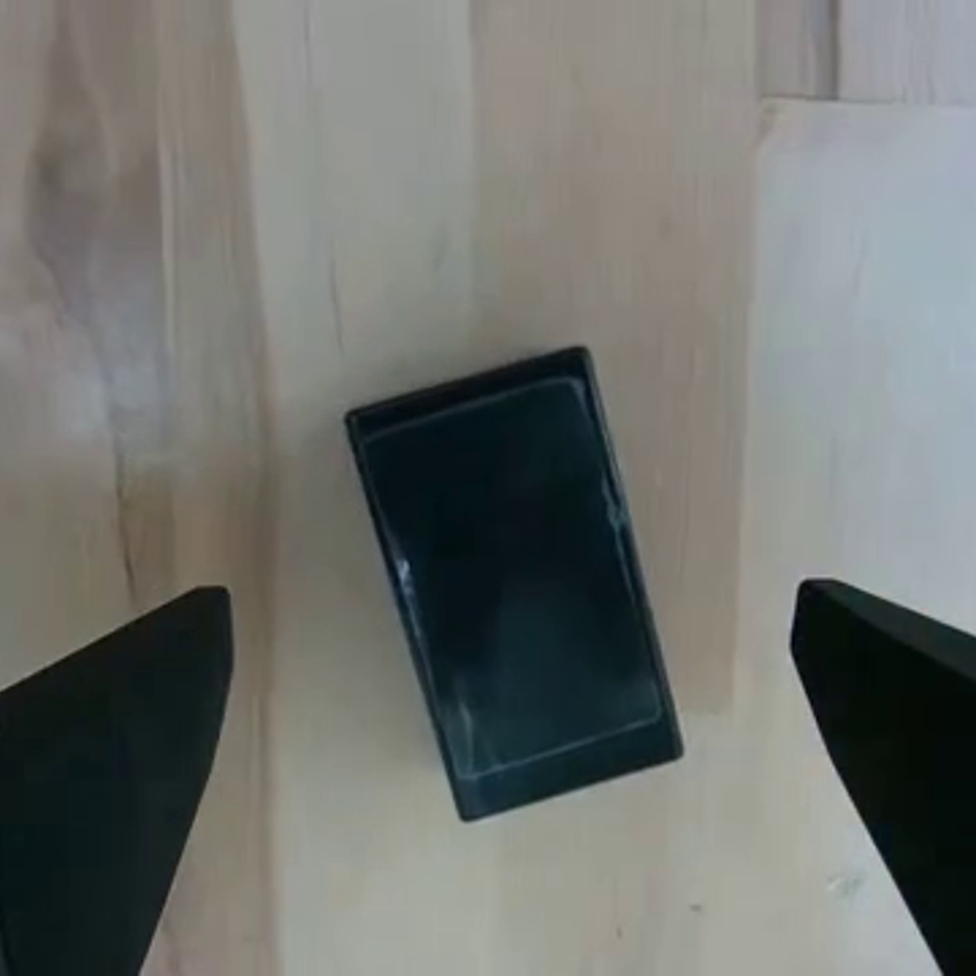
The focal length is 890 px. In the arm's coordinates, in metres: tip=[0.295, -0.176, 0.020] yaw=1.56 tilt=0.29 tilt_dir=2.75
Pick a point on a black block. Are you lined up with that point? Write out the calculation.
Black block: pixel (516, 576)
Spot straight below the gripper: (521, 611)
Offset right in the image ≈ -0.001 m
Offset up in the image ≈ 0.005 m
Image right, in the arm's axes = (cos(yaw), sin(yaw)) = (cos(1.56), sin(1.56)) = (0.011, 1.000)
Image up, in the arm's axes = (-sin(yaw), cos(yaw)) = (-1.000, 0.011)
Move = offset right · image right + offset up · image up = -0.001 · (0.011, 1.000) + 0.005 · (-1.000, 0.011) = (-0.005, -0.001) m
Goal = tip + move = (0.295, -0.176) + (-0.005, -0.001) = (0.290, -0.177) m
Distance to move = √((-0.005)² + (-0.001)²) = 0.005 m
Lined up (within 0.02 m)? 0.005 < 0.02, so yes
